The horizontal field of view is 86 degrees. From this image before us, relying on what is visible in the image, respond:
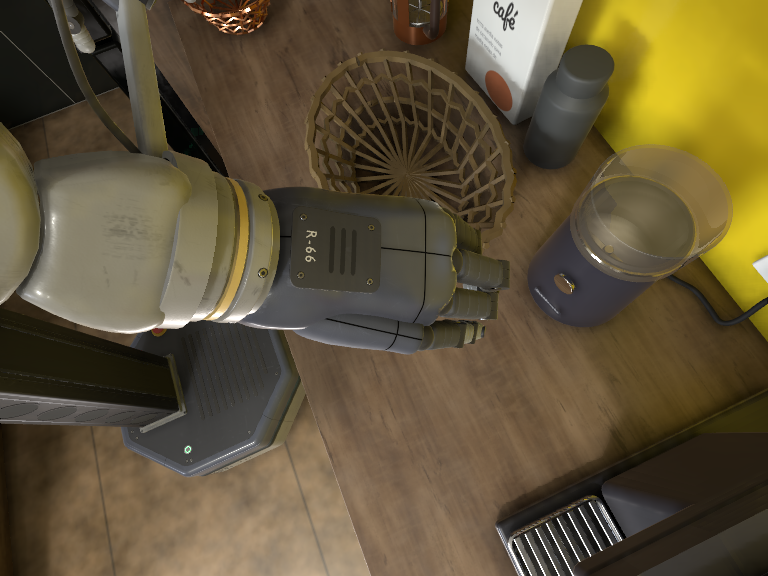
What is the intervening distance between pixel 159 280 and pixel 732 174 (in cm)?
52.6

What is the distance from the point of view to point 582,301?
0.416m

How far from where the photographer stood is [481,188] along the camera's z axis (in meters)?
0.513

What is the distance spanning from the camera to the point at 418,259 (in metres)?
0.190

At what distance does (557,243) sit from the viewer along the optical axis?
410 mm

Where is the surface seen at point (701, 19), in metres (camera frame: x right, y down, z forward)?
(0.298, -0.252, 0.382)

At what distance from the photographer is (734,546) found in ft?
0.717

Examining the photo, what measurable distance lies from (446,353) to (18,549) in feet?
5.318

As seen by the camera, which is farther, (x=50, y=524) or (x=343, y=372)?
(x=50, y=524)

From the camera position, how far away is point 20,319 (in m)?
0.725

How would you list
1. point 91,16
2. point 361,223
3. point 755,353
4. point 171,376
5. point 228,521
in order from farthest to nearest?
1. point 228,521
2. point 171,376
3. point 91,16
4. point 755,353
5. point 361,223

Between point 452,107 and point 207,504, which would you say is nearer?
point 452,107

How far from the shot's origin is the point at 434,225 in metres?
0.196

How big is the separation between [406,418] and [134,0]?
416 mm

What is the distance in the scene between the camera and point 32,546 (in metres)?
1.268

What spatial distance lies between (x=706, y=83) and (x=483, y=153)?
24.6cm

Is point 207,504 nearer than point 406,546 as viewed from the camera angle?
No

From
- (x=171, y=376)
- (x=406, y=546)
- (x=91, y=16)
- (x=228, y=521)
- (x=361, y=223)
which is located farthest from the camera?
(x=228, y=521)

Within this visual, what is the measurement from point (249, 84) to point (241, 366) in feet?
2.509

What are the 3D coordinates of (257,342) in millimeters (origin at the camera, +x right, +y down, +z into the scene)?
(-363, 156, 1170)

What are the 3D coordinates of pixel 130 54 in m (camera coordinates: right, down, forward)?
(-0.092, -0.084, 0.147)

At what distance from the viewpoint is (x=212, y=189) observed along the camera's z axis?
5.46 inches

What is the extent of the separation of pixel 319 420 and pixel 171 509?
1134mm
